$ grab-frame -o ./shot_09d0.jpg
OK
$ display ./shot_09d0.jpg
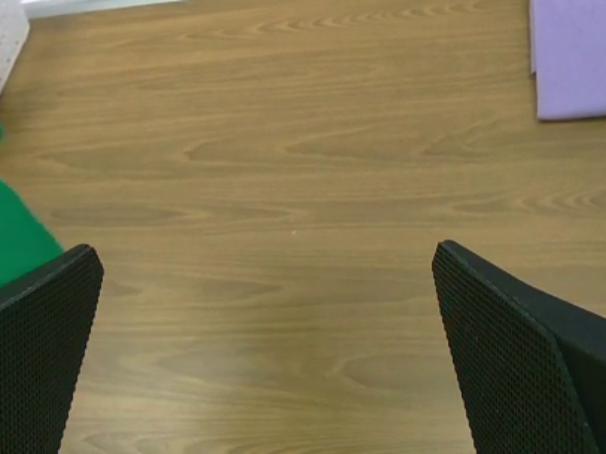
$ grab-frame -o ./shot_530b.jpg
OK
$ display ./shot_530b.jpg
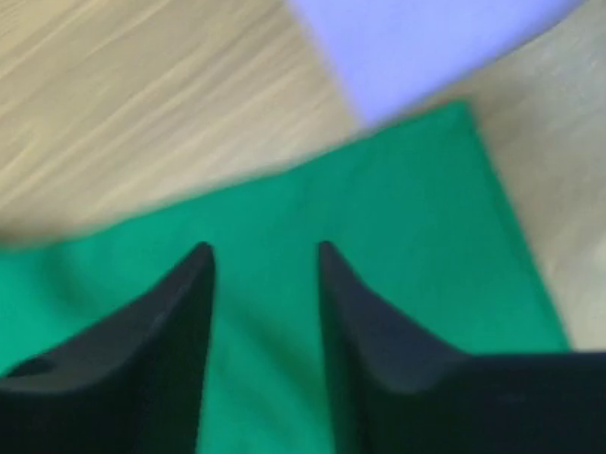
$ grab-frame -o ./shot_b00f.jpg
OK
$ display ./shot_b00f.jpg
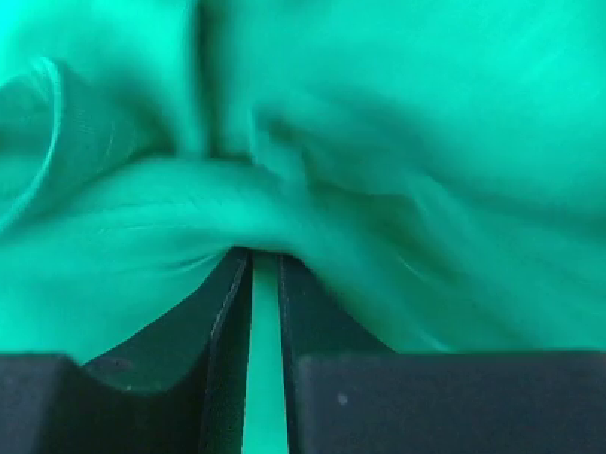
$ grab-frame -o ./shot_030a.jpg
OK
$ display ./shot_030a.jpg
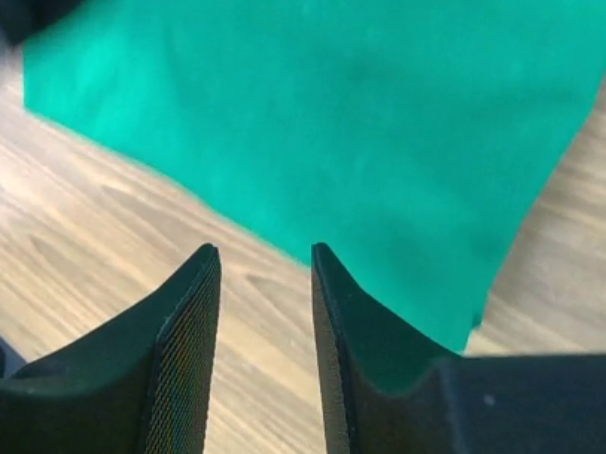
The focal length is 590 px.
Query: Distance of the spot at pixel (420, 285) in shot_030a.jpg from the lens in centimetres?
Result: From the look of it, the spot at pixel (420, 285) in shot_030a.jpg is 21.2 cm from the camera.
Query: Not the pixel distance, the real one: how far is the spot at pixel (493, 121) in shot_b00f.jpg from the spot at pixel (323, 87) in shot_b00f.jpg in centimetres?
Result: Measured point to point, the spot at pixel (493, 121) in shot_b00f.jpg and the spot at pixel (323, 87) in shot_b00f.jpg are 3.8 cm apart.
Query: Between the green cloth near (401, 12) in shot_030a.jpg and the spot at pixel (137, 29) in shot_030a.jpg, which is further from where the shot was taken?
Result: Of the spot at pixel (137, 29) in shot_030a.jpg and the green cloth near (401, 12) in shot_030a.jpg, the one farther from the camera is the spot at pixel (137, 29) in shot_030a.jpg.
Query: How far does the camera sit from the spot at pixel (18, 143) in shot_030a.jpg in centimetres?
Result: The camera is separated from the spot at pixel (18, 143) in shot_030a.jpg by 32.6 cm.
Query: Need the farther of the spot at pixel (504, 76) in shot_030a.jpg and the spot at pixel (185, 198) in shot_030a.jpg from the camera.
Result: Between the spot at pixel (185, 198) in shot_030a.jpg and the spot at pixel (504, 76) in shot_030a.jpg, the one that lies farther from the camera is the spot at pixel (185, 198) in shot_030a.jpg.
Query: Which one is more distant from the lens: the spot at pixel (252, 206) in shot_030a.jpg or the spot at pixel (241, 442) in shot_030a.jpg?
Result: When the spot at pixel (252, 206) in shot_030a.jpg and the spot at pixel (241, 442) in shot_030a.jpg are compared by camera distance, the farther is the spot at pixel (241, 442) in shot_030a.jpg.
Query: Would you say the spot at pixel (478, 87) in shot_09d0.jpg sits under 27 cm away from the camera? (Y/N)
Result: N.
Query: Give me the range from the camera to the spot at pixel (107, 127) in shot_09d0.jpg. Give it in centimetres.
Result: Seen from the camera, the spot at pixel (107, 127) in shot_09d0.jpg lies at a depth of 64.8 cm.
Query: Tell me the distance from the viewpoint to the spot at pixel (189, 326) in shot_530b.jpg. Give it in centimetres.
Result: In camera coordinates, the spot at pixel (189, 326) in shot_530b.jpg has a depth of 12.2 cm.
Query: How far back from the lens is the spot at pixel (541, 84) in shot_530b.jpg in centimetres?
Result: The camera sees the spot at pixel (541, 84) in shot_530b.jpg at a depth of 20.6 cm.
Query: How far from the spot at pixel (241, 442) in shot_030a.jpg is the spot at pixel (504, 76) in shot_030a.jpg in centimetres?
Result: The real-world distance between the spot at pixel (504, 76) in shot_030a.jpg and the spot at pixel (241, 442) in shot_030a.jpg is approximately 22.4 cm.
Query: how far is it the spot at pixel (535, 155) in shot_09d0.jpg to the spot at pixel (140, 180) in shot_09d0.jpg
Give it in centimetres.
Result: The distance of the spot at pixel (535, 155) in shot_09d0.jpg from the spot at pixel (140, 180) in shot_09d0.jpg is about 38.0 cm.
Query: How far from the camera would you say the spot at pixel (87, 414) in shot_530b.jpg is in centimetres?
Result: The camera depth at the spot at pixel (87, 414) in shot_530b.jpg is 6.3 cm.
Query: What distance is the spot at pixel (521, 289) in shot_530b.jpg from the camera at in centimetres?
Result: The spot at pixel (521, 289) in shot_530b.jpg lies at roughly 22.2 cm from the camera.
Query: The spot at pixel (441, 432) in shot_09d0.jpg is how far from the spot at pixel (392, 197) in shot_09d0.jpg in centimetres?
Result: In the real scene, the spot at pixel (392, 197) in shot_09d0.jpg and the spot at pixel (441, 432) in shot_09d0.jpg are separated by 19.8 cm, point to point.
